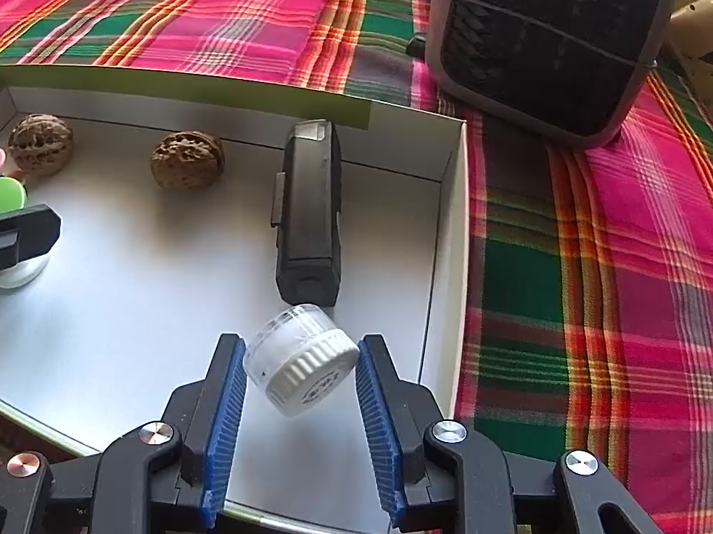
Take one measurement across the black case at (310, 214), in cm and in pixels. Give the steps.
Real size: about 2.2 cm
Edge pixels: (273, 214), (339, 214)
Apparent size = 339 - 273 = 66 px
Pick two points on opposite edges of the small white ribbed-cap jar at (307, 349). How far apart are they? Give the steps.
Real size: about 2.5 cm
Edge pixels: (263, 394), (334, 323)
Apparent size = sqrt((334 - 263)^2 + (394 - 323)^2) = 100 px
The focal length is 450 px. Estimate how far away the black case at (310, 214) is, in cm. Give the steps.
Distance from the camera = focal length * real size / apparent size = 450 * 2.2 / 66 = 15.0 cm
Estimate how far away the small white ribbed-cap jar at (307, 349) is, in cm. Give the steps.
Distance from the camera = focal length * real size / apparent size = 450 * 2.5 / 100 = 11.2 cm
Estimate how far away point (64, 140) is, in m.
0.181
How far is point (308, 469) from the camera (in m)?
0.119
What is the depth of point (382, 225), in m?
0.172
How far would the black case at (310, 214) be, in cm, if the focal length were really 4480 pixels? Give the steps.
Distance from the camera = focal length * real size / apparent size = 4480 * 2.2 / 66 = 149.3 cm
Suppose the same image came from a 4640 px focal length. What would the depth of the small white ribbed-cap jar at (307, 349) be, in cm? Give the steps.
Distance from the camera = focal length * real size / apparent size = 4640 * 2.5 / 100 = 116.0 cm
